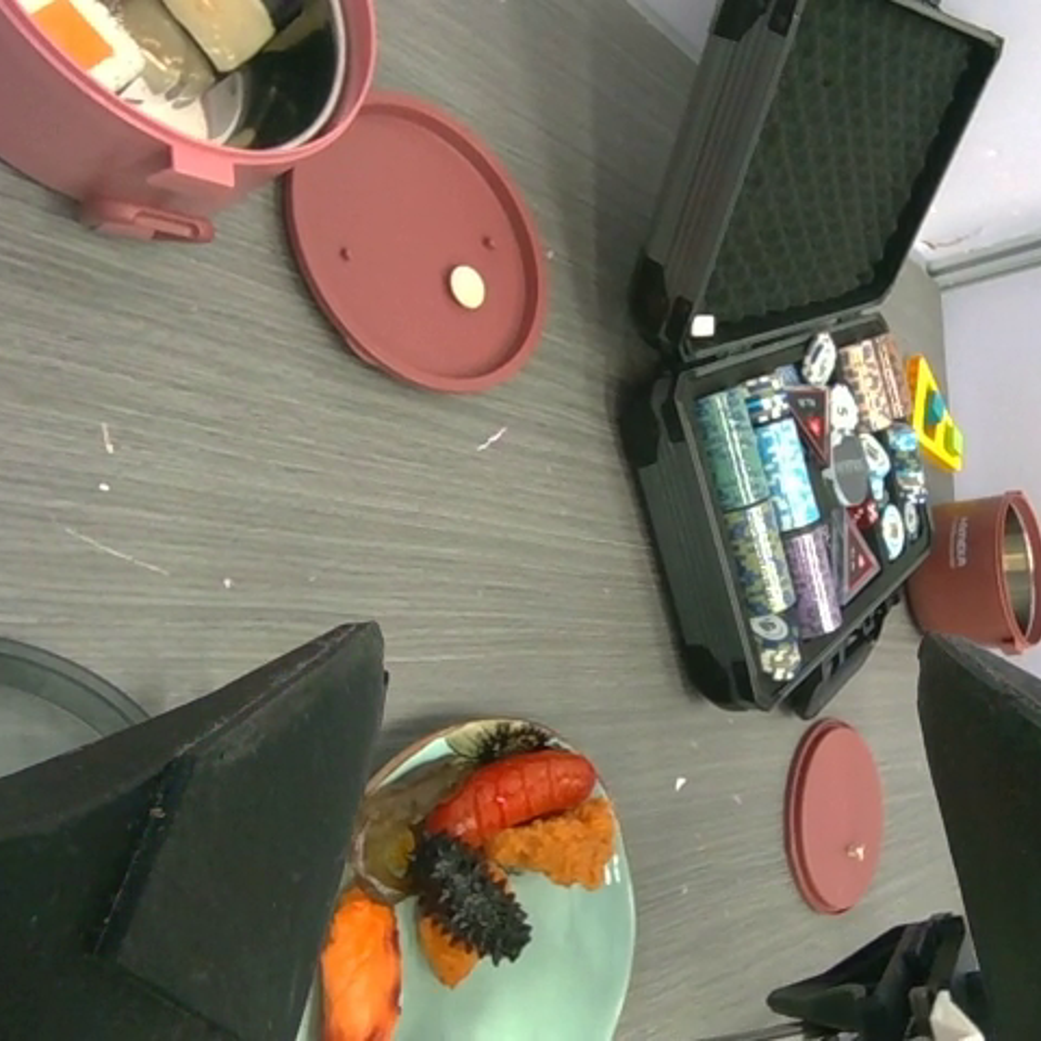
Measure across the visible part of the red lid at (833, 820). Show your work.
Real span ≈ 14.0 cm
Opposite edges: (833, 721), (833, 914)
Span in pixels = 914 − 721 = 193 px
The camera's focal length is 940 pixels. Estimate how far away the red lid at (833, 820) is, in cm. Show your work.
Distance = focal length × real span / span in pixels = 940 × 14.0 / 193 = 68.2 cm
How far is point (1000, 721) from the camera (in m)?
0.11
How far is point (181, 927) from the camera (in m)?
0.09
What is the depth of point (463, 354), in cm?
46.1
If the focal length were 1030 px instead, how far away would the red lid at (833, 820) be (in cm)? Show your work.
Distance = focal length × real span / span in pixels = 1030 × 14.0 / 193 = 74.7 cm
